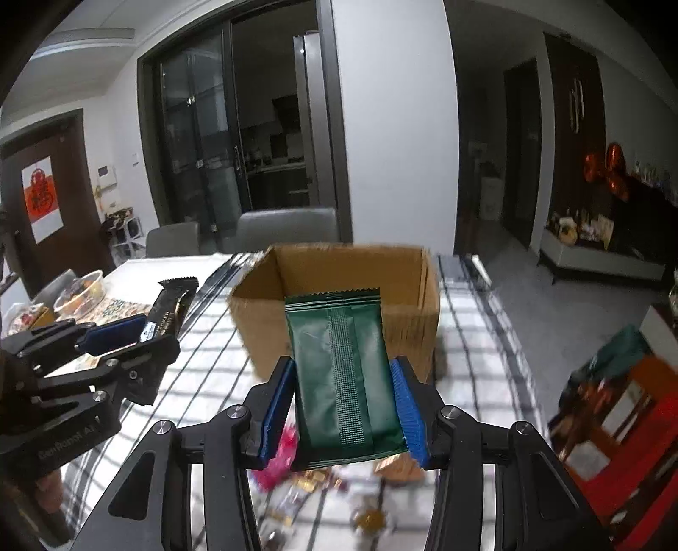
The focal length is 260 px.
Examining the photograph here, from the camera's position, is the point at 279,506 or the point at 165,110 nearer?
the point at 279,506

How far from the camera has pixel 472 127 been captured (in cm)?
263.5

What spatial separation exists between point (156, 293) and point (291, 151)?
135.98 inches

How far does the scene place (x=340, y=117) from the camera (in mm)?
1125

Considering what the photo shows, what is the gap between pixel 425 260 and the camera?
329 mm

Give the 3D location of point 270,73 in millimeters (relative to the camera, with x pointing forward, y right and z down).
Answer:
(2568, -999, -3024)

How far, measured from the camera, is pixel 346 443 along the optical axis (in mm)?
96

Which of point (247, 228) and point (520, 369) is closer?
point (520, 369)

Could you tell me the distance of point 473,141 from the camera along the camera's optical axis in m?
2.717

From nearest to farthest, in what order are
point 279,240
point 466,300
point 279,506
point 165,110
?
point 279,506 → point 466,300 → point 279,240 → point 165,110

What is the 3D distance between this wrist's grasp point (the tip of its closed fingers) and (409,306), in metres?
0.289

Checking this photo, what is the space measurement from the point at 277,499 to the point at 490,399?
29.3 cm

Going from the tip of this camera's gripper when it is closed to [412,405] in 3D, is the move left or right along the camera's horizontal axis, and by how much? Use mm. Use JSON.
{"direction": "right", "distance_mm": 23}

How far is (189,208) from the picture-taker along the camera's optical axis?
1.709 m

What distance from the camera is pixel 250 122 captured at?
3.043 metres

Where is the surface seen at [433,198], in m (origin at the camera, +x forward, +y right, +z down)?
(1.279, 0.484, -0.498)

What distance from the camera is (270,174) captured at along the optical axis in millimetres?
3249

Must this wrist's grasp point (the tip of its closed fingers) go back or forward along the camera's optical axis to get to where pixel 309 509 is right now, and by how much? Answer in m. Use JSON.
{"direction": "forward", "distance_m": 0.072}

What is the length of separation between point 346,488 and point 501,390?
24.2 cm

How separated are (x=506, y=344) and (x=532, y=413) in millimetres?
137

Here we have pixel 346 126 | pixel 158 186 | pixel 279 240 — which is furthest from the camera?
pixel 158 186

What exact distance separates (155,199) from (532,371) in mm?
2796

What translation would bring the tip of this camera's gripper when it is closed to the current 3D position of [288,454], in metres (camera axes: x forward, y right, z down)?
(0.114, -0.060, 0.141)

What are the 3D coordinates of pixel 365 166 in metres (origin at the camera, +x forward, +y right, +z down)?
(1.256, 0.121, -0.657)

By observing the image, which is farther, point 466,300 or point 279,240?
point 279,240

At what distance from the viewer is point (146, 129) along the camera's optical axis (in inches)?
50.10

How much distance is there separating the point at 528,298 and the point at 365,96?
67.88 inches
